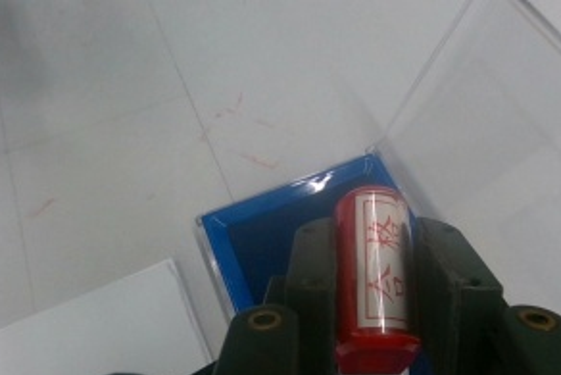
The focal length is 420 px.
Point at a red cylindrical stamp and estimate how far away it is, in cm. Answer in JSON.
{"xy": [379, 345], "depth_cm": 8.5}
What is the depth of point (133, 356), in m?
0.16
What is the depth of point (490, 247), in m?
0.19
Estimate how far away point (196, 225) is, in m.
0.19
